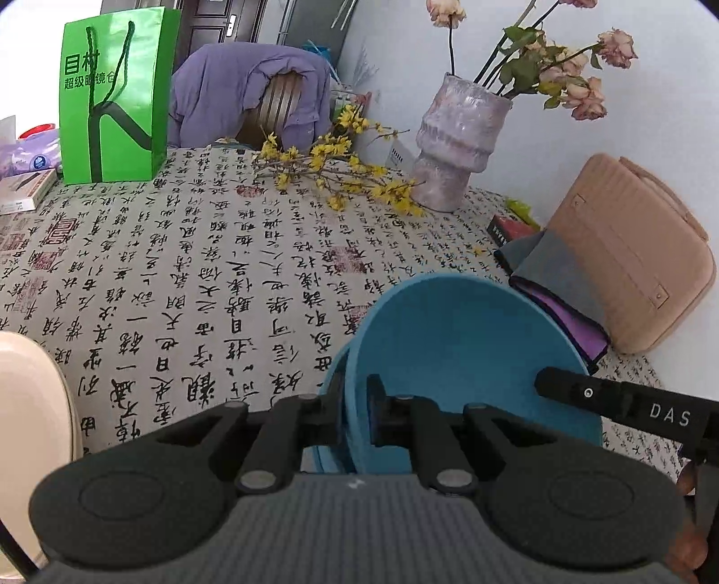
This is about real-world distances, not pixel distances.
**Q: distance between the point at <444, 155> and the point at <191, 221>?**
15.6in

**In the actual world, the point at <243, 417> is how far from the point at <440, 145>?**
20.7in

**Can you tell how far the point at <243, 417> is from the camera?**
3.3in

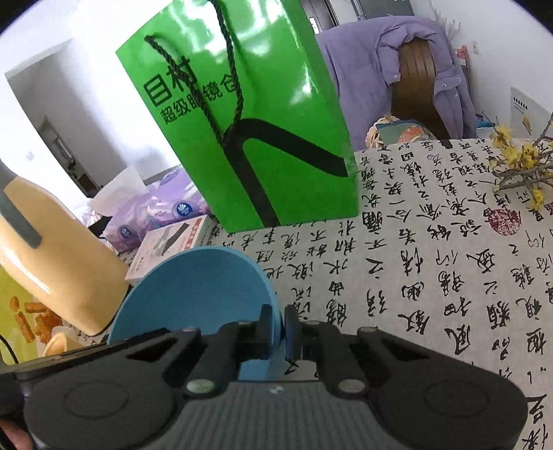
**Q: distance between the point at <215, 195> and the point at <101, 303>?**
8.8in

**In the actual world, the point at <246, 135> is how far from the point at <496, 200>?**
10.6in

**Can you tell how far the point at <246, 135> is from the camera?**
8.7in

